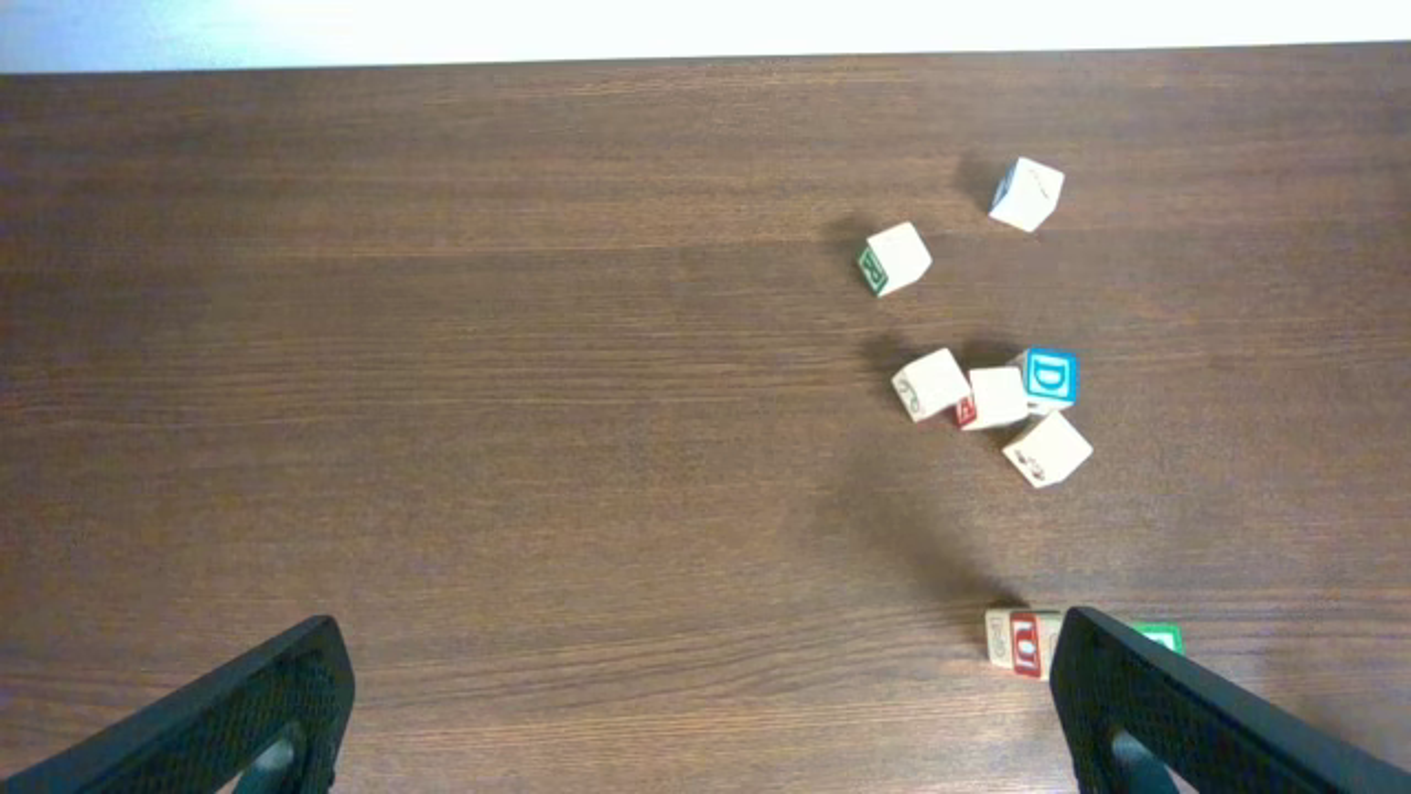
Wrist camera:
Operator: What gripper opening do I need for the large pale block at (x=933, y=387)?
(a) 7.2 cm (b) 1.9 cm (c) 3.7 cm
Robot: c
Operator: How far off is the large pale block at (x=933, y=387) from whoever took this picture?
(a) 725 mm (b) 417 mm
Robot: b
